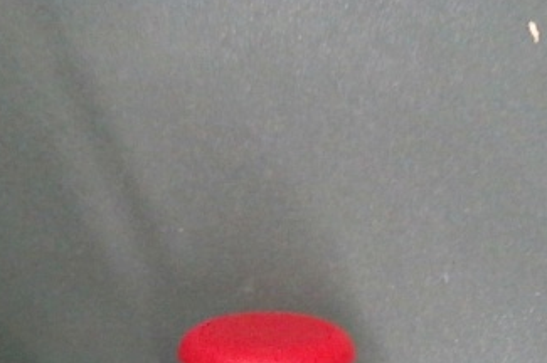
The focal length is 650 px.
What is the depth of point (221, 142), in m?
0.16
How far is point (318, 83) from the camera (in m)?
0.16
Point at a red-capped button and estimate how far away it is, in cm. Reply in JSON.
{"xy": [256, 355], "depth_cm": 13.5}
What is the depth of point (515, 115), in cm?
15.9
